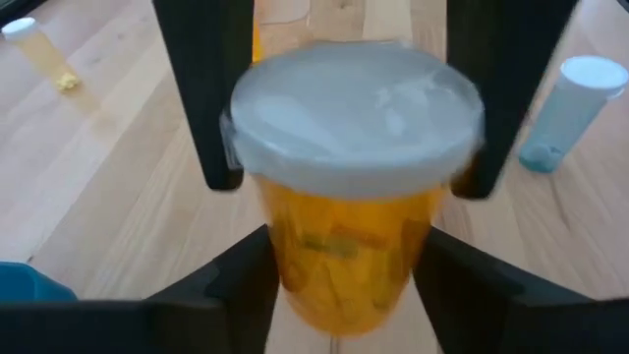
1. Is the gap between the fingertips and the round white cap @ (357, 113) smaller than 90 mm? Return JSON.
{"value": true}
